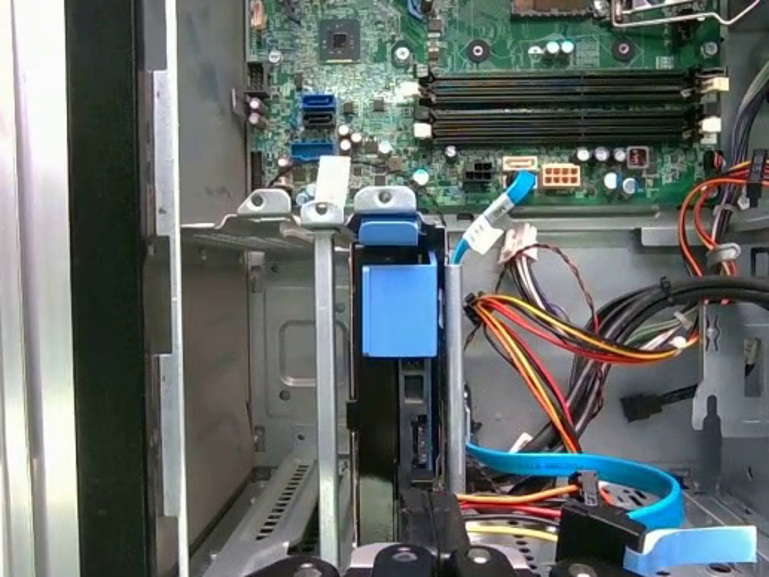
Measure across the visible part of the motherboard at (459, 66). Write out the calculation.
Physical size ~ 24.0 cm
Opposite edges: (249, 66), (716, 66)
Apparent size = 716 - 249 = 467 px
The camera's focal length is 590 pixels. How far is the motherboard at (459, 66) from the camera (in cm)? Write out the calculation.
Distance from the camera = focal length * physical size / apparent size = 590 * 24.0 / 467 = 30.3 cm
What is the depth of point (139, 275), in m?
0.15
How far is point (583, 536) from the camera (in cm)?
12.1
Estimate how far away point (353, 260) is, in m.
0.17
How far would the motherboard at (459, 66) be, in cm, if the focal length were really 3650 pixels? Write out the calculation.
Distance from the camera = focal length * physical size / apparent size = 3650 * 24.0 / 467 = 187.6 cm
